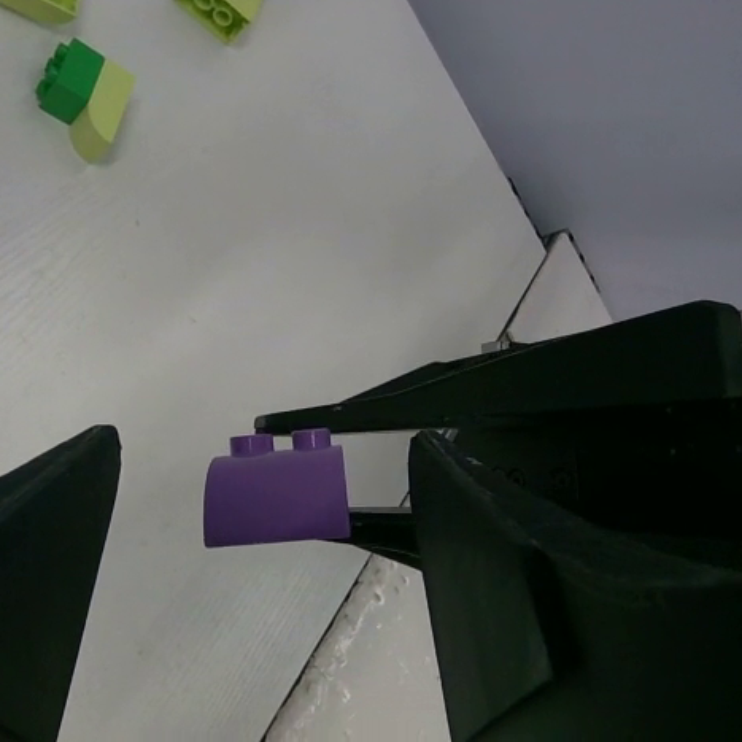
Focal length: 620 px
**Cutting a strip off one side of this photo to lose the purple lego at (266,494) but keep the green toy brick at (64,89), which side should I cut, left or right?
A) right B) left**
A

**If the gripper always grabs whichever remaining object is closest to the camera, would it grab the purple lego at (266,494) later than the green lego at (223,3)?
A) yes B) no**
B

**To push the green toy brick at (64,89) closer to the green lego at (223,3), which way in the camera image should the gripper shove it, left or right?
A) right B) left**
A

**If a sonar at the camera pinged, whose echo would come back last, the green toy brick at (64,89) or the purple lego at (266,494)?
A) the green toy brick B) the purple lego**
A

